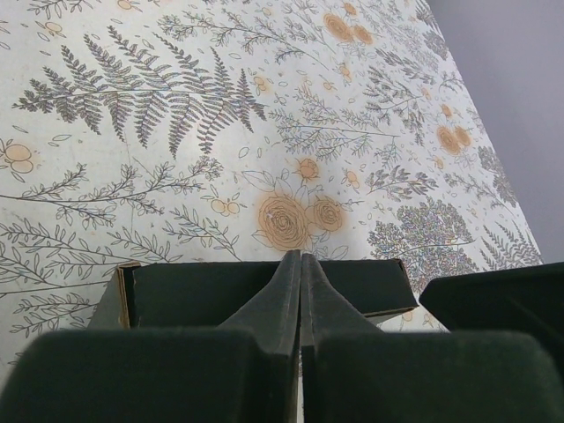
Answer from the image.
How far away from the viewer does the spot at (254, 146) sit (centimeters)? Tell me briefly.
The spot at (254, 146) lies at roughly 28 cm from the camera.
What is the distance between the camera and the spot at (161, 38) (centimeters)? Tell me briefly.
Relative to the camera, the spot at (161, 38) sits at a depth of 28 cm.
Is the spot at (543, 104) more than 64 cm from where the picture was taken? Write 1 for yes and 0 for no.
0
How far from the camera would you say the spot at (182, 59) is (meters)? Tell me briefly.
The estimated depth of the spot at (182, 59) from the camera is 0.28 m.
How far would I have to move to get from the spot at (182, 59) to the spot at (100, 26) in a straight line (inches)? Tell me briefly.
A string stretched from the spot at (182, 59) to the spot at (100, 26) would measure 2 in.
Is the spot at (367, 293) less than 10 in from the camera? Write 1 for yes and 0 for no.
1
